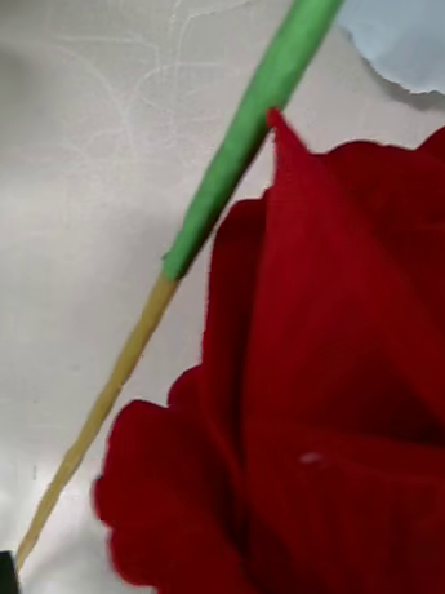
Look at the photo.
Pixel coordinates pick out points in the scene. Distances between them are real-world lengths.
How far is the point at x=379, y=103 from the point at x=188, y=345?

56 mm

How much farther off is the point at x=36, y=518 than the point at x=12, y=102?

21 mm

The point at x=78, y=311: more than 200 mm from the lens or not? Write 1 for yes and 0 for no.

0

